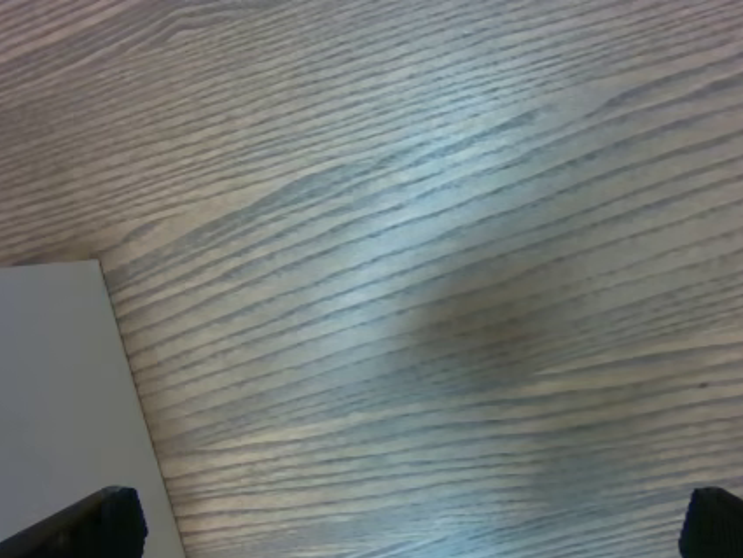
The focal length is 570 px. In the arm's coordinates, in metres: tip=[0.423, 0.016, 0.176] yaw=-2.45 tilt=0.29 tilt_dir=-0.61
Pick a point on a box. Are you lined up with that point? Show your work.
Box: at (11, 326)
Spot straight below the gripper: (436, 329)
Gap right in the picture ≈ -0.168 m
Gap up in the picture ≈ 0.009 m
Picture right, in the arm's axes = (cos(yaw), sin(yaw)) = (cos(-2.45), sin(-2.45)) = (-0.770, -0.638)
Picture up, in the arm's axes = (-sin(yaw), cos(yaw)) = (0.638, -0.770)
Move = gap right * picture right + gap up * picture up = -0.168 * (-0.770, -0.638) + 0.009 * (0.638, -0.770) = (0.135, 0.100) m
Goal = tip + move = (0.423, 0.016) + (0.135, 0.100) = (0.558, 0.116) m
Length of the move = sqrt(0.135^2 + 0.100^2) = 0.168 m
Lined up (within 0.02 m)? 0.168 >= 0.02, so no
